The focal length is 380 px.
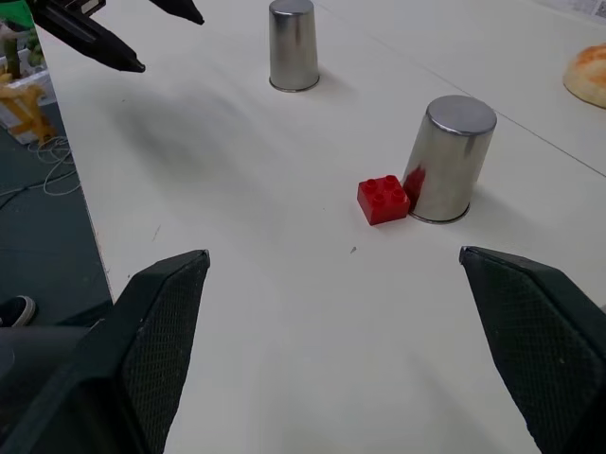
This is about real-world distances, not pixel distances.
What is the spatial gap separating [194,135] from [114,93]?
134mm

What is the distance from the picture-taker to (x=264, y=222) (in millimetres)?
292

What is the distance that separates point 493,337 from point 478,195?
248 mm

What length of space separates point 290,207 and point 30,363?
32.0 cm

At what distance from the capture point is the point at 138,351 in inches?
2.41

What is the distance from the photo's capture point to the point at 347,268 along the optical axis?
26.4cm

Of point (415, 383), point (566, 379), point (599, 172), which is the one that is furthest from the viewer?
point (599, 172)

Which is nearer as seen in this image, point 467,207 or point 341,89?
point 467,207

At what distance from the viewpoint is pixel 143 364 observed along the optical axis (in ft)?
0.21

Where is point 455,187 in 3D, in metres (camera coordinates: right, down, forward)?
(0.113, -0.028, 0.267)

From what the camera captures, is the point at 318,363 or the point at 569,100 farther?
the point at 569,100

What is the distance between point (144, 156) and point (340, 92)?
0.22 metres

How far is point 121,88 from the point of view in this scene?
424 millimetres

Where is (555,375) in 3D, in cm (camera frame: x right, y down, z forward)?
(4.6, 2.7, 6.6)

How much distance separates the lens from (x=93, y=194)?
0.32m

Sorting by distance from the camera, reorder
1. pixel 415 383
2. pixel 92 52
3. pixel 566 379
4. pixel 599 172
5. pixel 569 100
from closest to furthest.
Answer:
pixel 566 379, pixel 415 383, pixel 92 52, pixel 599 172, pixel 569 100

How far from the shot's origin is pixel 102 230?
0.963 ft

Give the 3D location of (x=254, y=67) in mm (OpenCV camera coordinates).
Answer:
(-52, -191, 446)

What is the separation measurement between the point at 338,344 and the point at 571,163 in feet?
0.91

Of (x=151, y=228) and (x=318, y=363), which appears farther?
(x=151, y=228)

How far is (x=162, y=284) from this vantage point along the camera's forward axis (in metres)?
0.07

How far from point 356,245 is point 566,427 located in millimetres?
215

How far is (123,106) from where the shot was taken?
40.2cm
